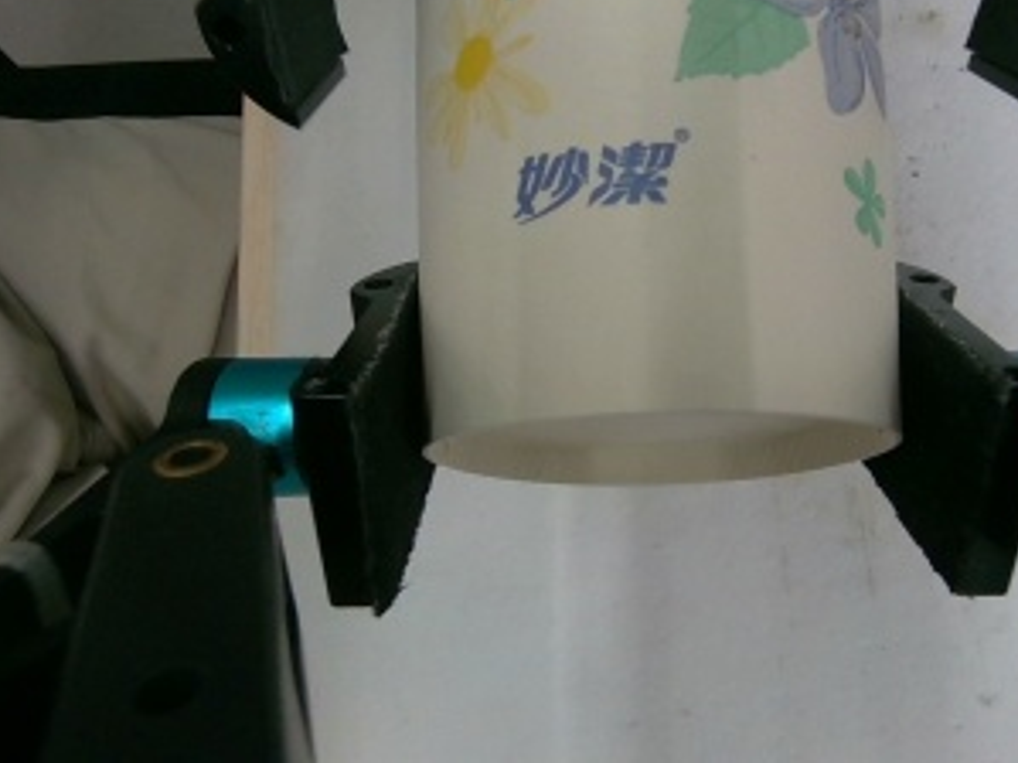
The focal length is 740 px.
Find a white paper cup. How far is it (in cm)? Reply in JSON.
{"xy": [658, 260], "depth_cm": 6.7}
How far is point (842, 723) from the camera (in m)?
0.195
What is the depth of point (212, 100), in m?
0.437
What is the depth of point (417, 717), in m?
0.199
